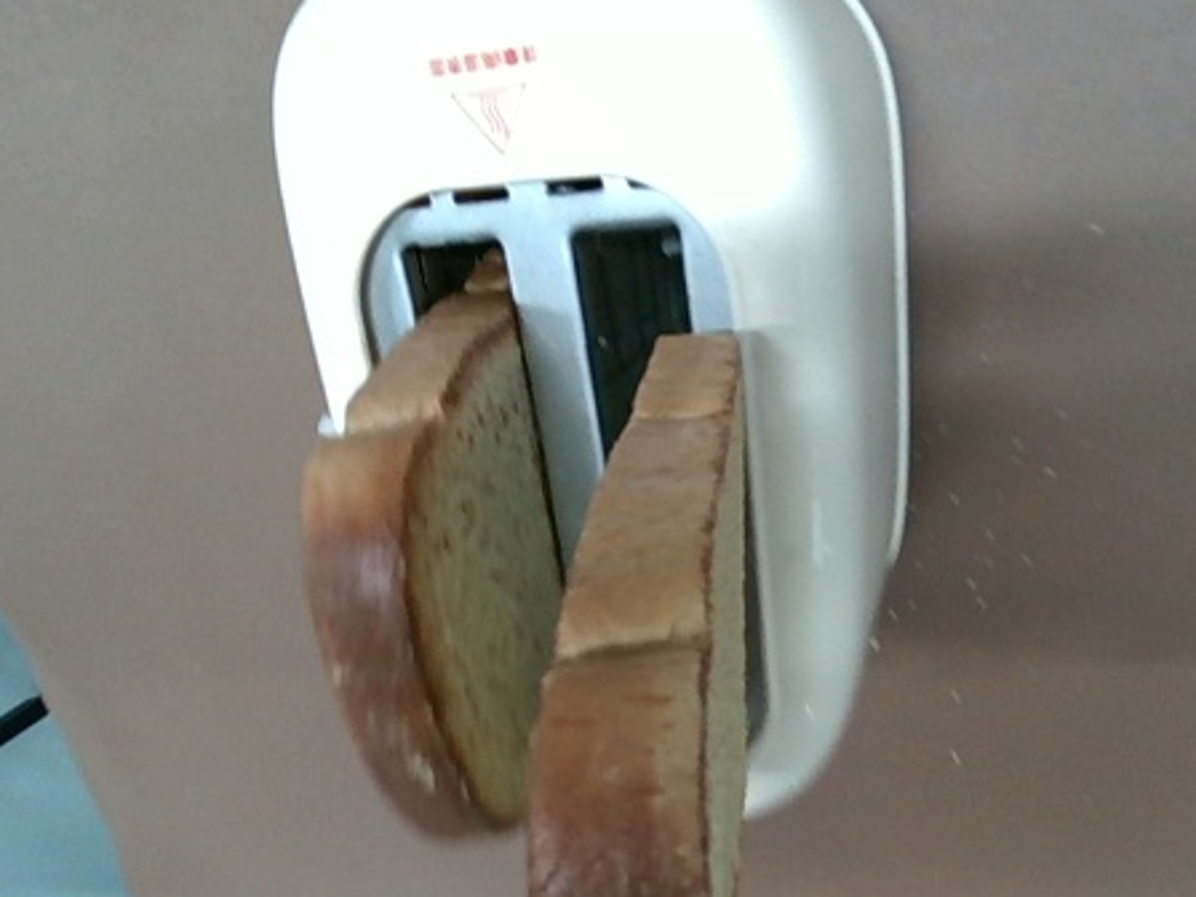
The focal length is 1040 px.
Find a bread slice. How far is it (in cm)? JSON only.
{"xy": [431, 551], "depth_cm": 18.9}
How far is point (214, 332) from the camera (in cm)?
43.3
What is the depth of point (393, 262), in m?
0.234
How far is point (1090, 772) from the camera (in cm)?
43.5
